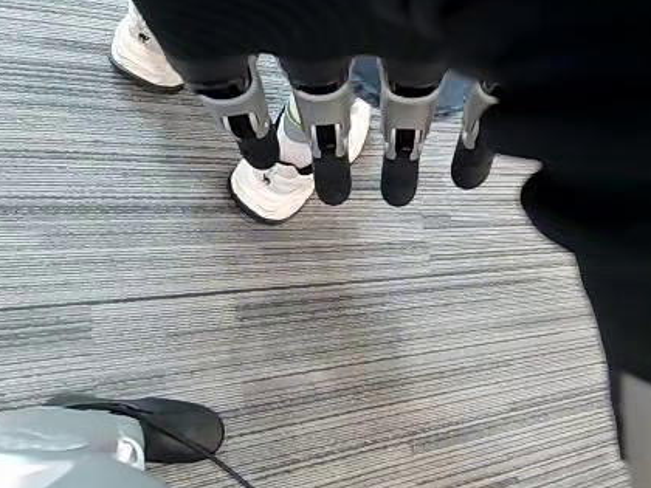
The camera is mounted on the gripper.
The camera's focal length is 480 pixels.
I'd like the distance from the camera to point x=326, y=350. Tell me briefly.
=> The camera sees point x=326, y=350 at a depth of 61.4 cm.
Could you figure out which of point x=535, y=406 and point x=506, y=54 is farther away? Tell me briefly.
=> Measured from the camera, the farther of point x=535, y=406 and point x=506, y=54 is point x=535, y=406.
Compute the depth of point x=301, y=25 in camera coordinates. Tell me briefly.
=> Measured from the camera, point x=301, y=25 is 8.1 cm away.
